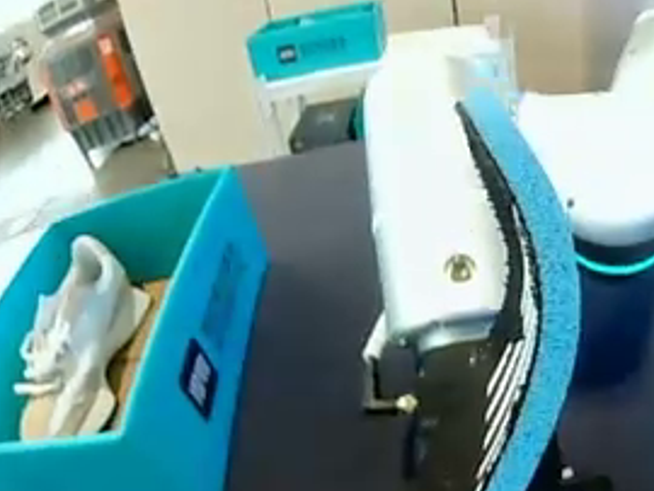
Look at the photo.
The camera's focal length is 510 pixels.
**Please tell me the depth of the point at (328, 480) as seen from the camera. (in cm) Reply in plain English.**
Looks like 39 cm.

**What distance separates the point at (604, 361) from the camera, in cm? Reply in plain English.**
Approximately 40 cm.

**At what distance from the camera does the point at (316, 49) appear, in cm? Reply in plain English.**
Maybe 148 cm.

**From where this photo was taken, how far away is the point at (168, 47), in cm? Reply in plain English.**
About 222 cm.

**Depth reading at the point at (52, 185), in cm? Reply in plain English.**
I'd estimate 394 cm.

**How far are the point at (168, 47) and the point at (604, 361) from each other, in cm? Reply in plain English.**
About 233 cm, straight-line.

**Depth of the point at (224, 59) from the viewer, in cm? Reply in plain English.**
218 cm, roughly.

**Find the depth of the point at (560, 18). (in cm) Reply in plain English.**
Looks like 165 cm.

